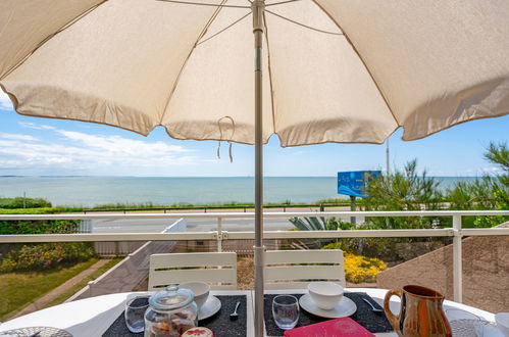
### So how long's the drinking glass near (136, 314)?
1: 114mm
2: 61mm
3: 212mm
4: 394mm
1

### From where this photo was taken, how far away is the white bowl near (325, 294)?
1: 1694mm
2: 1112mm
3: 730mm
2

### What's the depth to the drinking glass near (136, 314)?
1: 1006mm
2: 665mm
1

